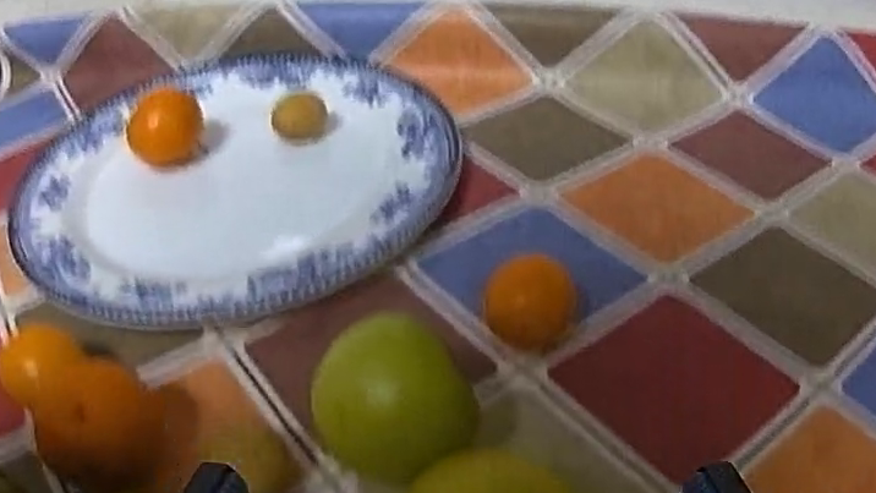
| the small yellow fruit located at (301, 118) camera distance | 362 millimetres |
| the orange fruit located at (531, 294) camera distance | 255 millimetres |
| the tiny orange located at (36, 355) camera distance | 226 millimetres |
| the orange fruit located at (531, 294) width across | 32 millimetres |
